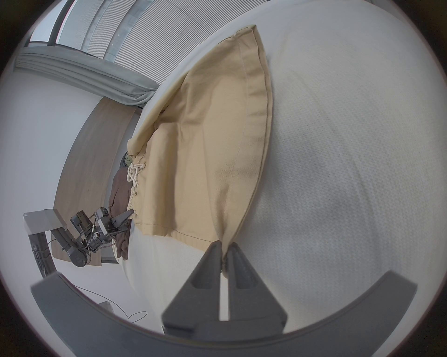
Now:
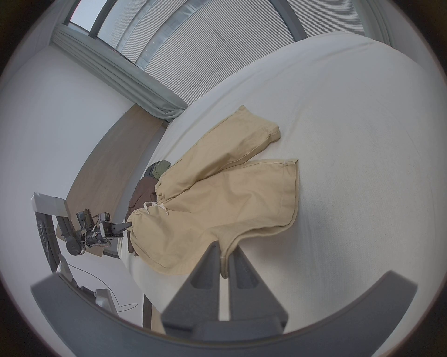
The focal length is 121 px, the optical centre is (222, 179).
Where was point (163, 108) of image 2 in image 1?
[133, 94]
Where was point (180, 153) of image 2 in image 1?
hidden
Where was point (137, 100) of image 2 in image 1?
[105, 92]
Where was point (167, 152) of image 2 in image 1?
hidden
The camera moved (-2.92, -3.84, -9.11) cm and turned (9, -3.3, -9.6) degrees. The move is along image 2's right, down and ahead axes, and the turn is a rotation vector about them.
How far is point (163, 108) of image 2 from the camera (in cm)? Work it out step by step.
In image 1: (133, 94)
Lens distortion: too large to triangulate
Depth ≈ 109.2 cm
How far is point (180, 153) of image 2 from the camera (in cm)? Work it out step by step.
In image 1: hidden, so can't triangulate
Depth ≈ 53.5 cm
